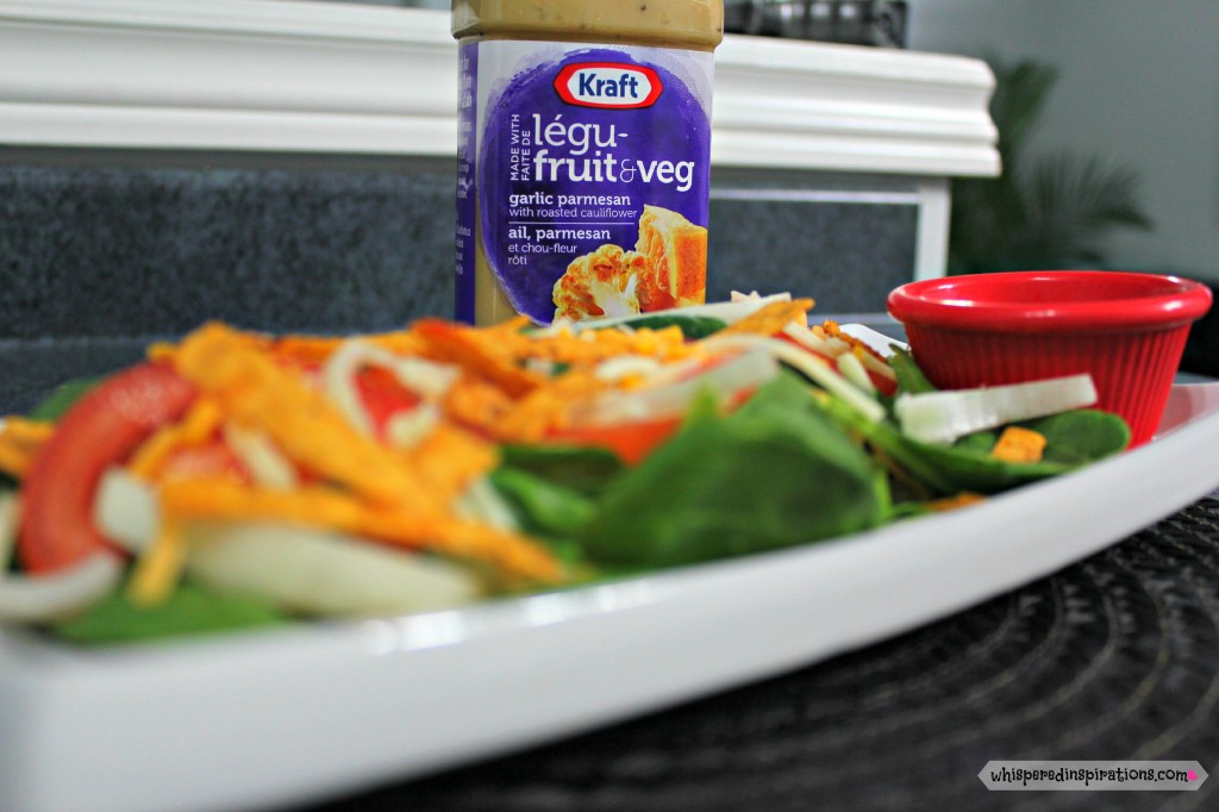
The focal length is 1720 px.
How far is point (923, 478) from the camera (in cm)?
32.7
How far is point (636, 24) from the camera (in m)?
0.431
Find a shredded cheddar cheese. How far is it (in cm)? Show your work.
Position in the image: (357, 523)
Edge pixels: (160, 491), (551, 556)
Apparent size = √((551 − 160)² + (556 − 491)²) = 396 px
Physical size ≈ 5.6 cm
Distance = focal length × physical size ÷ apparent size = 1720 × 5.6 ÷ 396 = 24.3 cm
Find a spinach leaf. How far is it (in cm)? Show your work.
Position in the image: (739, 486)
Edge pixels: (582, 535), (863, 454)
Apparent size = √((863 − 582)² + (535 − 454)²) = 292 px
Physical size ≈ 4.5 cm
Distance = focal length × physical size ÷ apparent size = 1720 × 4.5 ÷ 292 = 26.5 cm
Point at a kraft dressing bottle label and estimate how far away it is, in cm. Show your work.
Position in the image: (581, 176)
Edge pixels: (569, 318), (594, 45)
Apparent size = √((594 − 569)² + (318 − 45)²) = 274 px
Physical size ≈ 7.0 cm
Distance = focal length × physical size ÷ apparent size = 1720 × 7.0 ÷ 274 = 43.9 cm
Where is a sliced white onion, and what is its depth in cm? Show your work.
Position in the image: (289, 560)
Edge pixels: (95, 512), (475, 597)
Apparent size = √((475 − 95)² + (597 − 512)²) = 389 px
Physical size ≈ 5.5 cm
Distance = focal length × physical size ÷ apparent size = 1720 × 5.5 ÷ 389 = 24.3 cm
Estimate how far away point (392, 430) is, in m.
0.271
